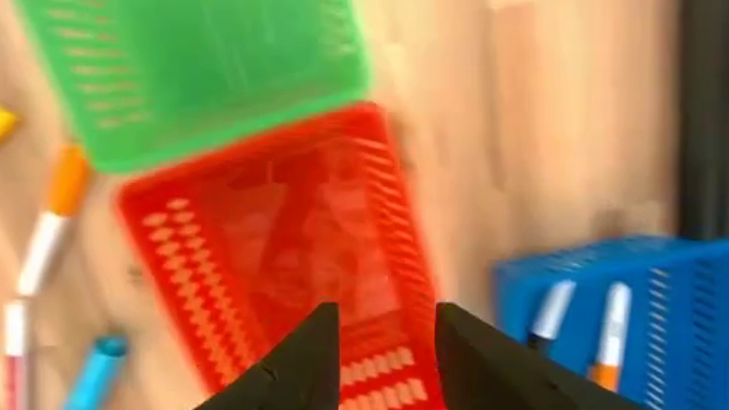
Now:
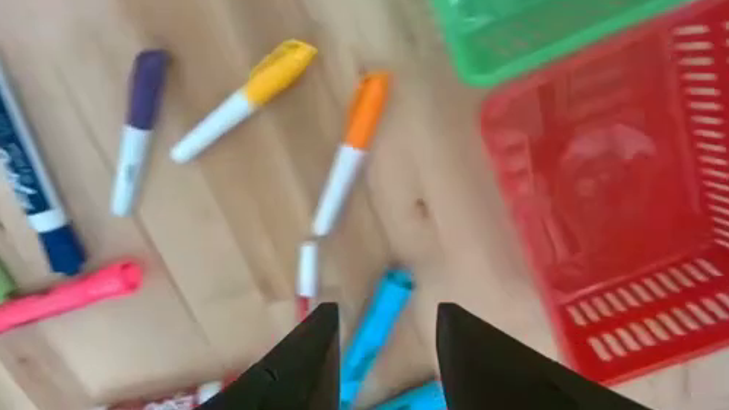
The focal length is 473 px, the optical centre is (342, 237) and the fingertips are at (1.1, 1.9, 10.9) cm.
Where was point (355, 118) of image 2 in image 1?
[53, 186]
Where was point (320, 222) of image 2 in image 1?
[25, 283]
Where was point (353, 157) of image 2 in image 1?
[56, 222]
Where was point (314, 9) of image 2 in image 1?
[17, 77]
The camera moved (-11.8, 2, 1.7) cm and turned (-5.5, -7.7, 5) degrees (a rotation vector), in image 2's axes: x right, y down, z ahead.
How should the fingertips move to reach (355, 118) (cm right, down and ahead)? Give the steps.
Match in image 1: (53, 186)
Lens distortion: small
Corrected for the turn = (53, 186) rotated by (5.5, 7.7, -5) degrees = (126, 166)
Disparity in x = 126 − 355 = -229 px
Pixels from centre = 126 − 342 = -216 px
Depth = (focal length × move right − pixels from centre × move ahead) / disparity = (473 × (-11.8) − (-216) × 1.7) / (-229) = (-5581.4 − (-367.2)) / (-229) = -5214.2 / (-229) = 22.8 cm
Right of the camera = (x − centre x) × depth / focal length = (355 − 342) × 22.8 / 473 = 0.6 cm
Down from the camera = (y − centre y) × depth / focal length = (118 − 237) × 22.8 / 473 = -5.7 cm
From the fingertips = (right, down, depth) − fingertips = (0.6, -5.7, 22.8) − (1.1, 1.9, 10.9) = (-0.5, -7.6, 11.9) cm
Is that point where the fingertips would close? no
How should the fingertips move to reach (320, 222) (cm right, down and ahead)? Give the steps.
Match in image 1: (25, 283)
Lens distortion: small
Corrected for the turn = (25, 283) rotated by (5.5, 7.7, -5) degrees = (114, 258)
Disparity in x = 114 − 320 = -206 px
Pixels from centre = 114 − 342 = -228 px
Depth = (focal length × move right − pixels from centre × move ahead) / disparity = (473 × (-11.8) − (-228) × 1.7) / (-206) = (-5581.4 − (-387.6)) / (-206) = -5193.8 / (-206) = 25.2 cm
Right of the camera = (x − centre x) × depth / focal length = (320 − 342) × 25.2 / 473 = -1.2 cm
Down from the camera = (y − centre y) × depth / focal length = (222 − 237) × 25.2 / 473 = -0.8 cm
From the fingertips = (right, down, depth) − fingertips = (-1.2, -0.8, 25.2) − (1.1, 1.9, 10.9) = (-2.3, -2.7, 14.3) cm
Is that point where the fingertips would close? no
